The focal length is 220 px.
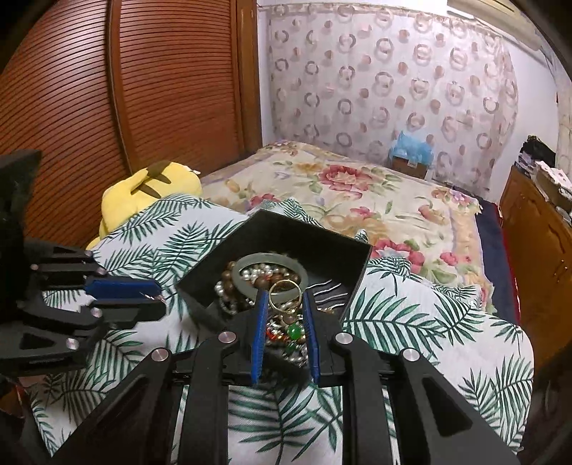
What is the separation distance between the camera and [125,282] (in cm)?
12.2

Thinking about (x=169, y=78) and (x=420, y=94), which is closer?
(x=169, y=78)

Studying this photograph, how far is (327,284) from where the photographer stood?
223mm

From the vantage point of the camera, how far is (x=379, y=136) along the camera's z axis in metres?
1.638

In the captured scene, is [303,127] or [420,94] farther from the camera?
[303,127]

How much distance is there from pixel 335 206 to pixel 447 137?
4.661 ft

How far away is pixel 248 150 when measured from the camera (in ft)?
4.354

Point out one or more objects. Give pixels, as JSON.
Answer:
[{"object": "gold ring", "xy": [284, 294]}]

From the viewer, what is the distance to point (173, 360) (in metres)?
0.065

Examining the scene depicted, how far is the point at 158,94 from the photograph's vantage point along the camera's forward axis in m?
0.655

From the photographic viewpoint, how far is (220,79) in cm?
89.6

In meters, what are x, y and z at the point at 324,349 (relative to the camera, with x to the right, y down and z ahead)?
(0.015, 0.041, 0.076)

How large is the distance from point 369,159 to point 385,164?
157 mm

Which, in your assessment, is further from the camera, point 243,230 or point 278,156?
point 278,156

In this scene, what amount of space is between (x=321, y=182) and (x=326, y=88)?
1.238m

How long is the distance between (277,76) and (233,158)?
47.40 inches

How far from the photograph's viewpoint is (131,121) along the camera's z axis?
60.7cm

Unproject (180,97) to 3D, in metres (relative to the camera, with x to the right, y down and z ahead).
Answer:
(-0.475, -0.653, 0.761)
